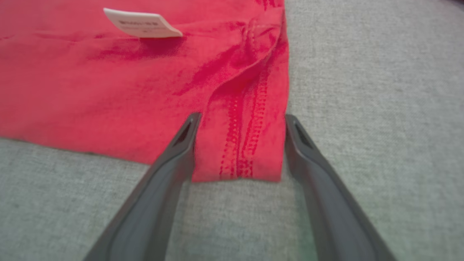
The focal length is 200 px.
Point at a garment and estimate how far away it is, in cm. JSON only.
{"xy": [90, 89], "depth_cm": 11.6}
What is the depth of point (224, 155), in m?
0.095
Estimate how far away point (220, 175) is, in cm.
9.3
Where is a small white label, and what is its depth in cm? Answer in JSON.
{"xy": [140, 24], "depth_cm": 11.2}
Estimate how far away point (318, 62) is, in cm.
12.0
